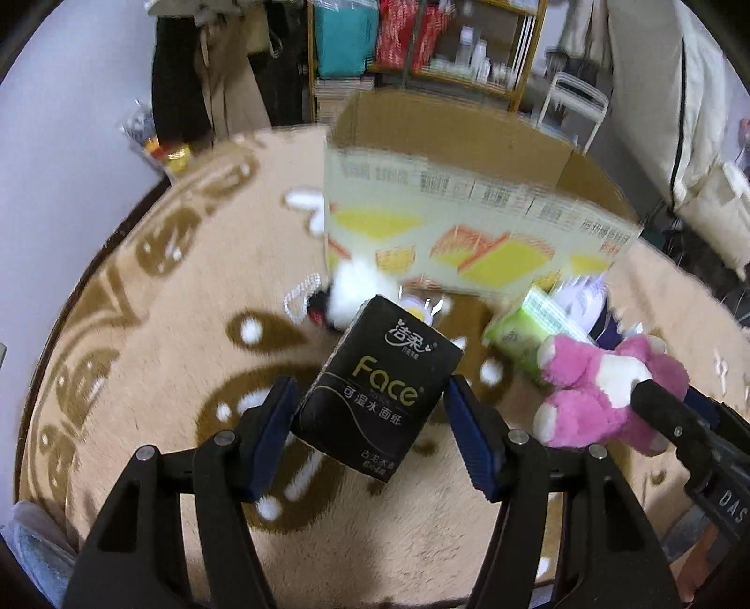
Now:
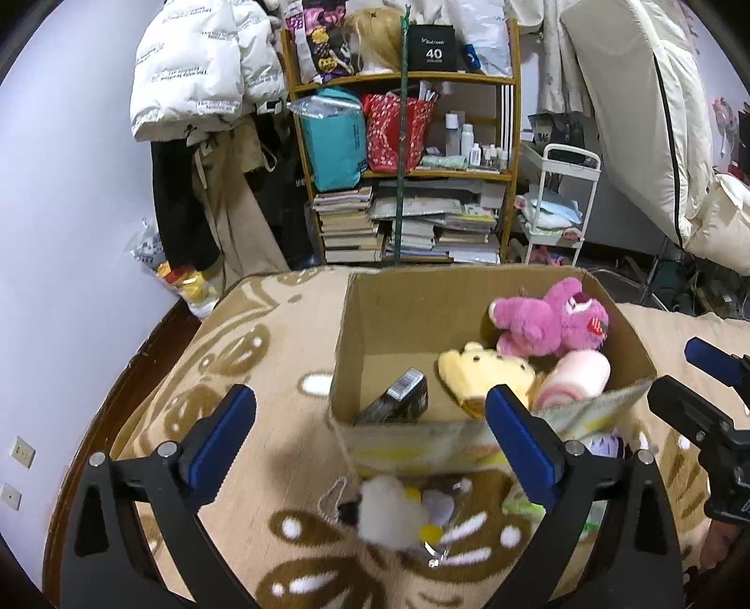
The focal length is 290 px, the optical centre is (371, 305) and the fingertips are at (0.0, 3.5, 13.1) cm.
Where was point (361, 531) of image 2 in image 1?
[333, 306]
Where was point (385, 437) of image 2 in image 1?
[374, 182]
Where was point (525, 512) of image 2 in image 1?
[509, 334]
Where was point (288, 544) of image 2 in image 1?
[244, 351]
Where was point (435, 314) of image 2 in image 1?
[428, 142]
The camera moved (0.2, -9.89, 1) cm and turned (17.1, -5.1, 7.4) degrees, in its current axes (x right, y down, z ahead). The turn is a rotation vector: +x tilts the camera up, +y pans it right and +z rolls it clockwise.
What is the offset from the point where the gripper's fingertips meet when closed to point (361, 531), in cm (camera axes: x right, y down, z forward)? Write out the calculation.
Match in image 1: (333, 306)
Lens distortion: too large to triangulate
Estimated depth ≈ 15.3 cm
Right of the camera ≈ -0.7 cm
Down from the camera ≈ 15.4 cm
Offset = (right, down, depth) - fingertips = (-0.7, 15.4, 15.3) - (0.0, 3.5, 13.1) = (-0.7, 11.9, 2.2) cm
Would closing now pinch that exact spot? no
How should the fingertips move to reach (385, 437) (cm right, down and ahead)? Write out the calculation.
Match in image 1: (374, 182)
Lens distortion: too large to triangulate
Estimated depth ≈ 15.1 cm
Right of the camera ≈ 0.8 cm
Down from the camera ≈ 7.4 cm
Offset = (right, down, depth) - fingertips = (0.8, 7.4, 15.1) - (0.0, 3.5, 13.1) = (0.8, 3.9, 2.0) cm
Would closing now pinch that exact spot? no
